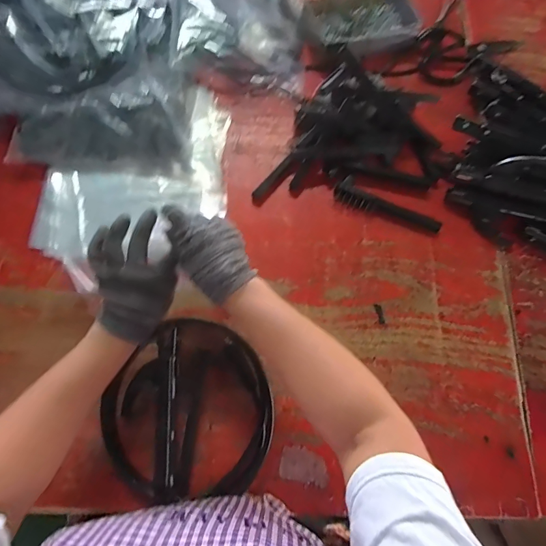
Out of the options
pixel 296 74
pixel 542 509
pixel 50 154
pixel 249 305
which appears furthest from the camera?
pixel 296 74

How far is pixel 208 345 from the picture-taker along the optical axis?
1.760ft

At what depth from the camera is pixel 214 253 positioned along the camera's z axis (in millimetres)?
416

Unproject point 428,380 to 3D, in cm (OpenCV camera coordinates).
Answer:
(22.6, 15.7, 55.0)

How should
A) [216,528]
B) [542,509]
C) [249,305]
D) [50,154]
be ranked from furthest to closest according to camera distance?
[50,154]
[542,509]
[249,305]
[216,528]

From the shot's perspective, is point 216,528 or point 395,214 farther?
point 395,214

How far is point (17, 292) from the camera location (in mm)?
563

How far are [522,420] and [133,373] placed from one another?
0.55 m

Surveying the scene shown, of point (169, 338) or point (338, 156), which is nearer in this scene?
point (169, 338)

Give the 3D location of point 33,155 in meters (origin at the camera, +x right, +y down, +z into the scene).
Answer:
(-0.382, -0.188, 0.604)

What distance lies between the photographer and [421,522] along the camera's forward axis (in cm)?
25.8

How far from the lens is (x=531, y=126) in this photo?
625 mm

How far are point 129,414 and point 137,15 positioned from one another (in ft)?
2.03

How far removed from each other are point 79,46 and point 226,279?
51.5 centimetres

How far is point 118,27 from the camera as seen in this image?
1.969ft

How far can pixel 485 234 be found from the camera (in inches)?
24.36

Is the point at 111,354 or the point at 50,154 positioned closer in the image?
the point at 111,354

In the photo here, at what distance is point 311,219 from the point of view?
62.3 cm

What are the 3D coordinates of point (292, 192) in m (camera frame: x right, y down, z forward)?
(0.033, -0.135, 0.634)

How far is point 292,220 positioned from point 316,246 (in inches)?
2.37

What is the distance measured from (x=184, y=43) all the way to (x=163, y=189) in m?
0.24

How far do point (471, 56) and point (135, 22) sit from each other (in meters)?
0.61

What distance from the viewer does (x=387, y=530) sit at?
258 millimetres
